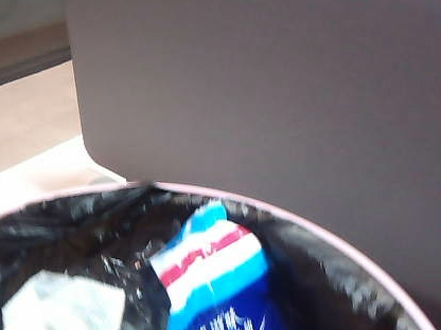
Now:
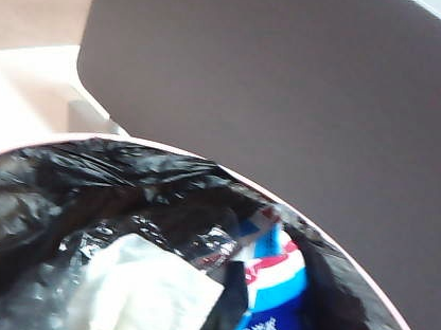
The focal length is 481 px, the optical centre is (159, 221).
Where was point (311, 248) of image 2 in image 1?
[263, 228]
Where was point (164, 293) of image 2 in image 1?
[76, 316]
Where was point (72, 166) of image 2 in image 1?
[9, 234]
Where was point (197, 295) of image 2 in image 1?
[105, 309]
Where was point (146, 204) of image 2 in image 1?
[102, 243]
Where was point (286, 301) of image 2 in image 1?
[246, 288]
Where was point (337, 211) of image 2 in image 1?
[353, 183]
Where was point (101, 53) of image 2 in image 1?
[99, 130]
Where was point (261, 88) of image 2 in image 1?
[234, 100]
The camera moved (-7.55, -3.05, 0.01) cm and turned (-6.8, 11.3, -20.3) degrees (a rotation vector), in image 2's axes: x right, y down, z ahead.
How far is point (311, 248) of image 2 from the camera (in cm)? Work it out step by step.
In image 1: (263, 228)
Lens distortion: small
With the camera's turn undone = (263, 228) rotated by (6.8, -11.3, 20.3) degrees = (170, 191)
Disparity in x = 170 − 311 = -141 px
Pixels from centre = 170 − 159 = 11 px
Depth = (focal length × move right − pixels from centre × move ahead) / disparity = (481 × (-7.55) − 11 × 0.01) / (-141) = (-3631.55 − 0.11) / (-141) = -3631.66 / (-141) = 25.8 cm
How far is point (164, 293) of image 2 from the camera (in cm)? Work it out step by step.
In image 1: (76, 316)
Lens distortion: small
With the camera's turn undone = (76, 316) rotated by (6.8, -11.3, 20.3) degrees = (-43, 209)
Disparity in x = -43 − 164 = -207 px
Pixels from centre = -43 − 159 = -202 px
Depth = (focal length × move right − pixels from centre × move ahead) / disparity = (481 × (-7.55) − (-202) × 0.01) / (-207) = (-3631.55 − (-2.02)) / (-207) = -3629.53 / (-207) = 17.5 cm
